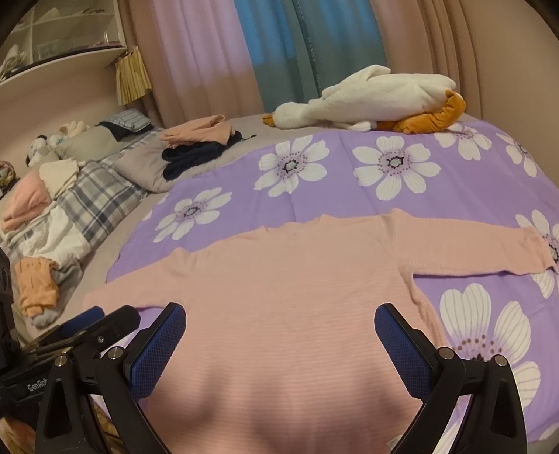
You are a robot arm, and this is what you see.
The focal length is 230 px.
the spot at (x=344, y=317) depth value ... 10 inches
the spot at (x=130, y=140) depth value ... 42 inches
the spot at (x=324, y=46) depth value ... 40 inches
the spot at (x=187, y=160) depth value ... 31 inches
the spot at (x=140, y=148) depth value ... 36 inches
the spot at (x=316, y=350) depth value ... 9 inches
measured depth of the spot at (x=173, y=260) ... 17 inches
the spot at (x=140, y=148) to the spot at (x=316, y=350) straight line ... 44 inches
